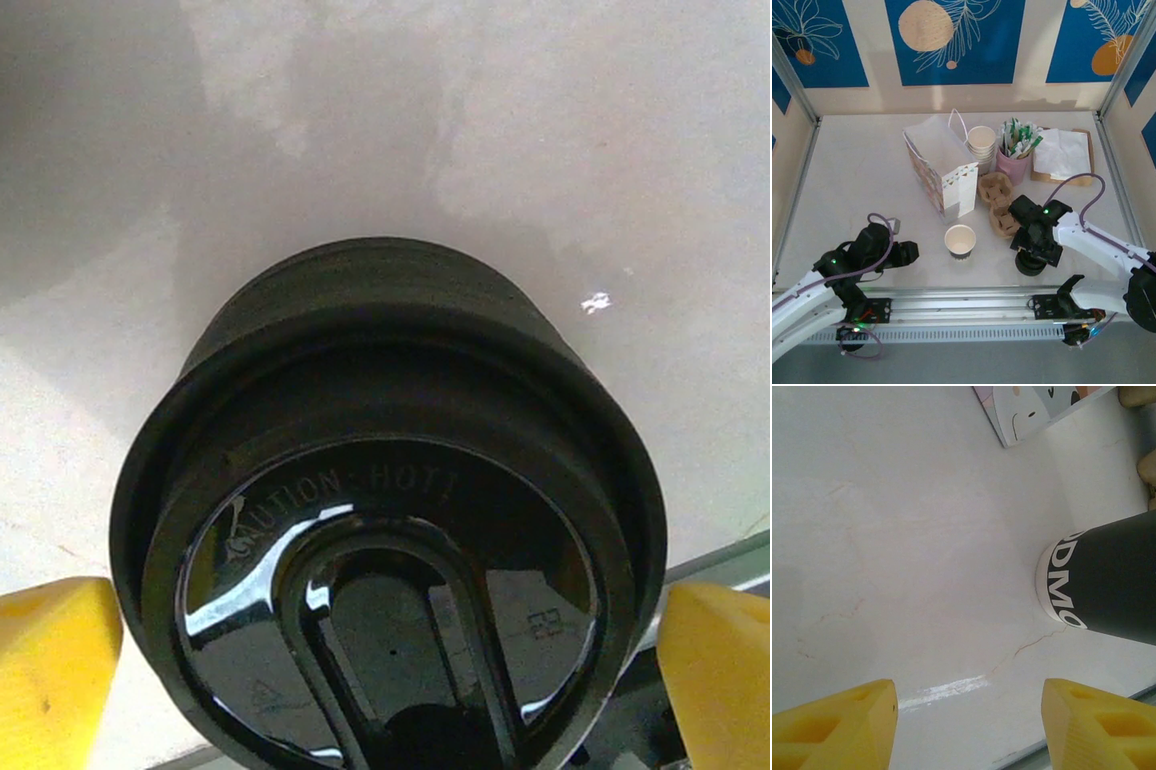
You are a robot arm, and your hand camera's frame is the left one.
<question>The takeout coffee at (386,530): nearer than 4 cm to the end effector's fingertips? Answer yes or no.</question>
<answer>Yes.</answer>
